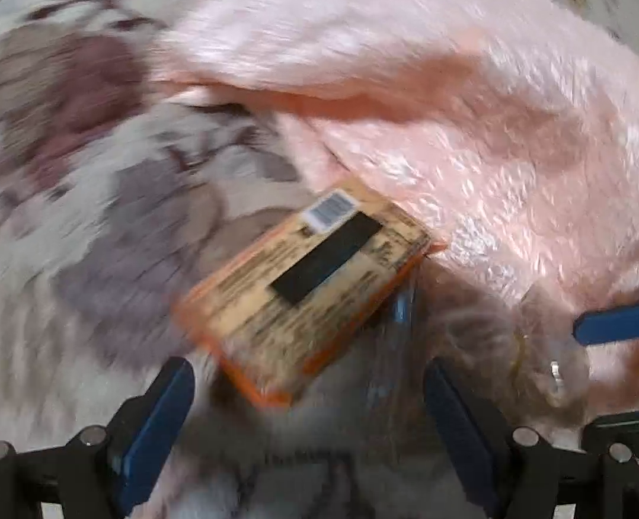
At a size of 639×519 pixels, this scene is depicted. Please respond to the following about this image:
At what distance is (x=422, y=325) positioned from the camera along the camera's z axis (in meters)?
0.154

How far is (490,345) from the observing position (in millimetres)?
134

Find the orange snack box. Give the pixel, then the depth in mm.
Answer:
(307, 290), 143 mm

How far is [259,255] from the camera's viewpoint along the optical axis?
0.493 ft

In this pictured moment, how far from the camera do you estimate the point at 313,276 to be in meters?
0.146

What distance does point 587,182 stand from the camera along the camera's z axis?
14.6 cm

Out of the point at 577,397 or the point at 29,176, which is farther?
the point at 29,176

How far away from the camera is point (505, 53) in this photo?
12.0 centimetres

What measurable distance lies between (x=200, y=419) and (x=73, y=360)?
6.5 centimetres

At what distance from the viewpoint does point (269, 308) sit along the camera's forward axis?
137 millimetres

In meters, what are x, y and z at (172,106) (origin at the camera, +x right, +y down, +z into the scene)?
(-0.108, -0.114, 0.238)

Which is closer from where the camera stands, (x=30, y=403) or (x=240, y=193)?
(x=30, y=403)

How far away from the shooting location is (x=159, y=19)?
206mm

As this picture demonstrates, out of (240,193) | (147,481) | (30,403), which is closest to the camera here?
(147,481)

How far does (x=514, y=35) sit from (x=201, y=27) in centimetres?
17.3

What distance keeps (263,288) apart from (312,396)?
49 mm

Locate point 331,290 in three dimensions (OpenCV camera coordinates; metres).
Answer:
(0.005, 0.012, 0.143)

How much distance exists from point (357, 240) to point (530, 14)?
160mm
